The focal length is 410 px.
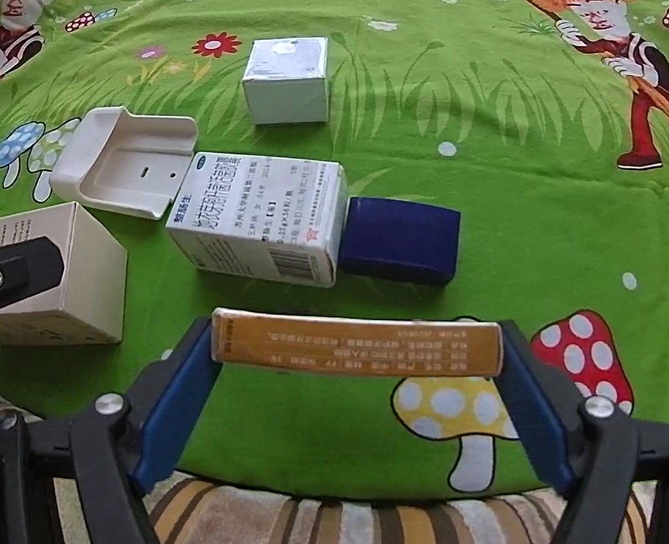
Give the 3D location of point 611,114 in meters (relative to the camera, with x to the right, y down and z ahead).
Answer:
(0.188, -0.100, 0.215)

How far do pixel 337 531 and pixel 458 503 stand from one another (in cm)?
5.1

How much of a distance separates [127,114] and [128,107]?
3.7cm

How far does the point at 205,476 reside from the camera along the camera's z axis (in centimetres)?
15.5

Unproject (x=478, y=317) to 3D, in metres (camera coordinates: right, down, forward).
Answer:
(0.063, 0.022, 0.173)

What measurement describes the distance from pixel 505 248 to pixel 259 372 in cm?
12.7

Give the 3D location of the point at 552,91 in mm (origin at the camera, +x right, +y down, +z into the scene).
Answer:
(146, -117, 225)

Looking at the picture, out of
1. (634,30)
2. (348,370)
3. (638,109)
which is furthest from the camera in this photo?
(634,30)

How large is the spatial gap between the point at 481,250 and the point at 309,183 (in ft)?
0.29

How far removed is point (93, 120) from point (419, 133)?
197mm

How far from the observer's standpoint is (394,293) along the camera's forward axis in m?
0.18

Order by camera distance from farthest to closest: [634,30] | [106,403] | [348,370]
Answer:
[634,30] → [348,370] → [106,403]

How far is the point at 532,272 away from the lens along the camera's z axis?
7.05 inches

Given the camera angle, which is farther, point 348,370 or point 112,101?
point 112,101

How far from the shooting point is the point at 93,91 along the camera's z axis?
0.25 meters

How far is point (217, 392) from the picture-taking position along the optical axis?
0.551 feet

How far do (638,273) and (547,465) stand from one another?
15.8cm

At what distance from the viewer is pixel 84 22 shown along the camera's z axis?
0.30m

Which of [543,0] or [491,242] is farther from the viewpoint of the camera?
[543,0]

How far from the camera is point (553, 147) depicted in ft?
0.68

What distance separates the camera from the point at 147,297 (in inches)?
7.34

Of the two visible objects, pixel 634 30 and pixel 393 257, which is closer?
pixel 393 257

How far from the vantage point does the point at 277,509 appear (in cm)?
13.2
